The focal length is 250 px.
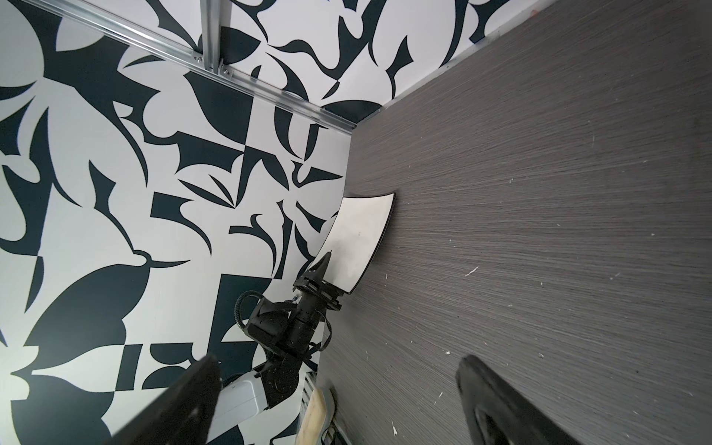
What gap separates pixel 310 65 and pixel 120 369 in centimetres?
77.4

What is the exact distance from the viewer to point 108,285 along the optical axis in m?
0.546

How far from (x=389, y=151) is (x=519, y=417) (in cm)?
55.4

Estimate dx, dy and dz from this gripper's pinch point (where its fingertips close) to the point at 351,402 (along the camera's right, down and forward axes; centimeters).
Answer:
(2.6, 31.0, 44.8)

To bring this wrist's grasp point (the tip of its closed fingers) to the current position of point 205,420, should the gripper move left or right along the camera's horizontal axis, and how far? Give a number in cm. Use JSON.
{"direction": "left", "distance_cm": 4.1}

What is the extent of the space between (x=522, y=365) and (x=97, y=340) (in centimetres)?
78.0

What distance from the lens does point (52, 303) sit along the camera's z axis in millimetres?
505

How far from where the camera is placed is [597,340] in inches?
9.13

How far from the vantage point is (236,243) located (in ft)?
2.192

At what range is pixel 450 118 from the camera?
0.433 meters

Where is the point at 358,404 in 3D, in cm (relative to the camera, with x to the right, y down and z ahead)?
(3.9, 35.0, 51.9)

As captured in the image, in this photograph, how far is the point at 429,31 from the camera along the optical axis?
1.432 feet

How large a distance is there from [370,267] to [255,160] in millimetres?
416

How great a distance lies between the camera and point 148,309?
58.0 cm

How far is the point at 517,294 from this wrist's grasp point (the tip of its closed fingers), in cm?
29.4

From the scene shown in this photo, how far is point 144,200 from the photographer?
576 mm

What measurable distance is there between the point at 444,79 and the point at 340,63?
22.8 cm

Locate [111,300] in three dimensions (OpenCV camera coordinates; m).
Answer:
(-0.504, 0.154, 0.549)

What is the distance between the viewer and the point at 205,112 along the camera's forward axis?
2.073 ft

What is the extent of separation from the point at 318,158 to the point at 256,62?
28.2cm

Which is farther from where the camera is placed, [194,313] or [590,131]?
[194,313]

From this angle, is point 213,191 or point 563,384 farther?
point 213,191

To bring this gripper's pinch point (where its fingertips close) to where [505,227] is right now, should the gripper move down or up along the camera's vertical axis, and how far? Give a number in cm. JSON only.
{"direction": "up", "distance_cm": 4.8}

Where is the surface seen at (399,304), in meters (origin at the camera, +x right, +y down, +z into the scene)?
(0.111, 0.138, 0.463)

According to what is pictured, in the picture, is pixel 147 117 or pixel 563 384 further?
pixel 147 117

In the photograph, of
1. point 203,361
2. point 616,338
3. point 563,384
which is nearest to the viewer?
point 203,361

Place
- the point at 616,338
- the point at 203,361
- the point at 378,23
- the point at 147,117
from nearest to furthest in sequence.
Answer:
the point at 203,361
the point at 616,338
the point at 378,23
the point at 147,117
